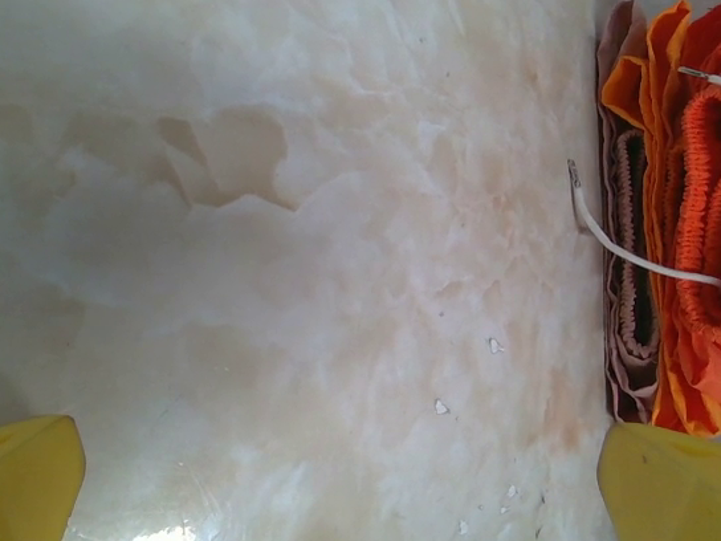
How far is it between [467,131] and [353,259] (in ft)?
0.319

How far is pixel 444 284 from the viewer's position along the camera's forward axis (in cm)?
21.1

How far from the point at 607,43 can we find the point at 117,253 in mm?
387

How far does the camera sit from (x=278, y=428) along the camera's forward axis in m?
0.142

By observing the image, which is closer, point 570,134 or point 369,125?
point 369,125

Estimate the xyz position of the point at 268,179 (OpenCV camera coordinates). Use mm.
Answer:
(-25, -25, 141)

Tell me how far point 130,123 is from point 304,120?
55mm

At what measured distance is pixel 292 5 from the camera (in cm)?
14.9

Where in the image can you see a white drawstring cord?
(589,219)

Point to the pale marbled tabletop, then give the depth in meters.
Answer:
[251, 264], 0.136 meters

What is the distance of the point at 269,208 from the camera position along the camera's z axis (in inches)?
5.55

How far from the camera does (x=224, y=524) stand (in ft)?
0.419

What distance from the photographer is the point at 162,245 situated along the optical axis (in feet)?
0.381

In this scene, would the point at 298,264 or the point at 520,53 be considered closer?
the point at 298,264

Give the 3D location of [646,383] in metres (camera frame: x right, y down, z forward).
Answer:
(0.195, 0.078, 0.366)

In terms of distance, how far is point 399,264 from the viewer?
7.37 inches

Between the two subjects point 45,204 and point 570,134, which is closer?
point 45,204

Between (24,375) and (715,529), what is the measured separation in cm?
11.2

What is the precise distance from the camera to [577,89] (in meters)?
0.350
